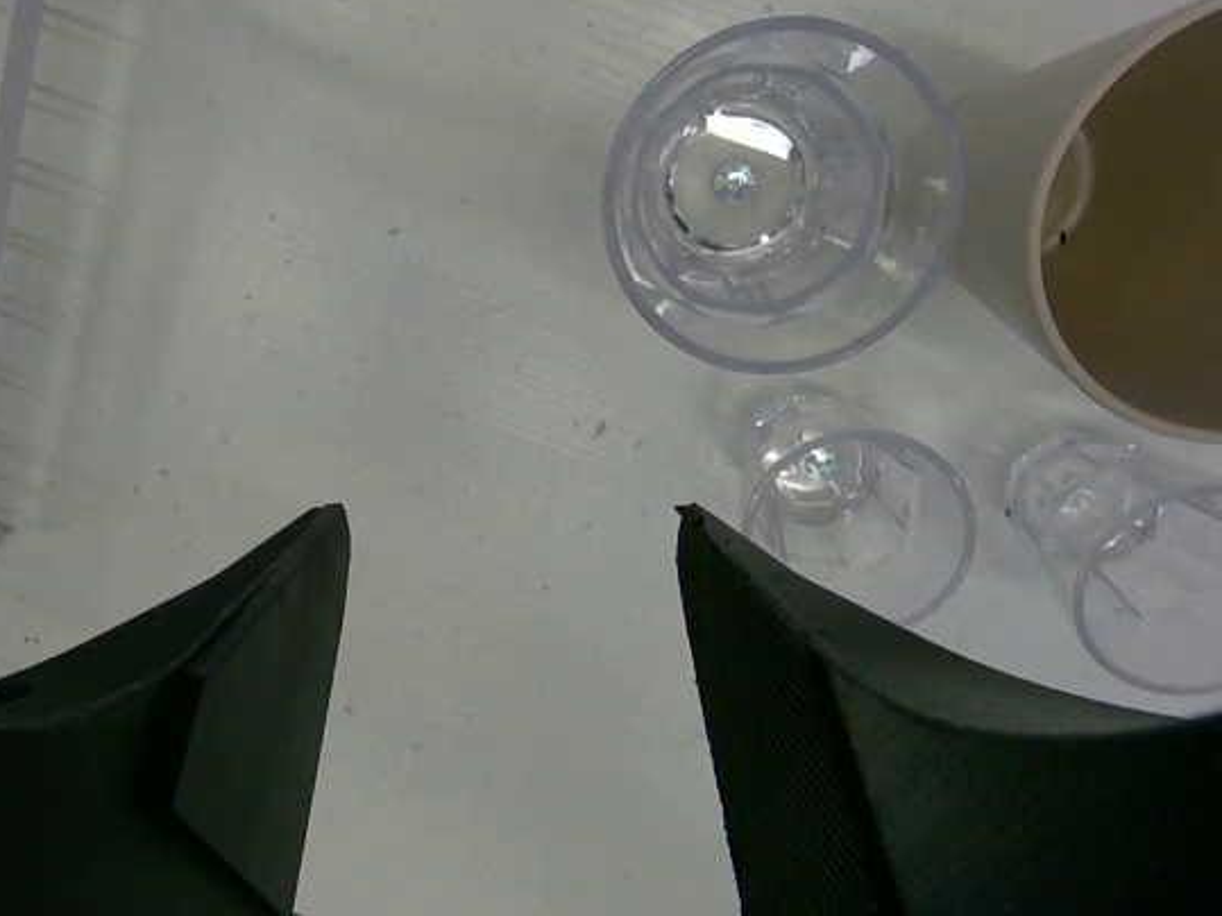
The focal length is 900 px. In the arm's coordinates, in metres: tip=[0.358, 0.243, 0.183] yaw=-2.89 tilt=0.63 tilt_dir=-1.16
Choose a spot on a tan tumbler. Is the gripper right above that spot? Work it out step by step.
Tan tumbler: at (1089, 246)
Where the gripper would land: (568, 316)
Gap right in the image ≈ 0.160 m
Gap up in the image ≈ 0.028 m
Image right, in the arm's axes = (cos(yaw), sin(yaw)) = (cos(-2.89), sin(-2.89)) = (-0.969, -0.249)
Image up, in the arm's axes = (-sin(yaw), cos(yaw)) = (0.249, -0.969)
Move = gap right × image right + gap up × image up = 0.160 × (-0.969, -0.249) + 0.028 × (0.249, -0.969) = (-0.148, -0.067) m
Target = tip + move = (0.358, 0.243) + (-0.148, -0.067) = (0.210, 0.176) m
Length of the move = √((-0.148)² + (-0.067)²) = 0.162 m
Lined up (within 0.02 m)? 0.162 ≥ 0.02, so no
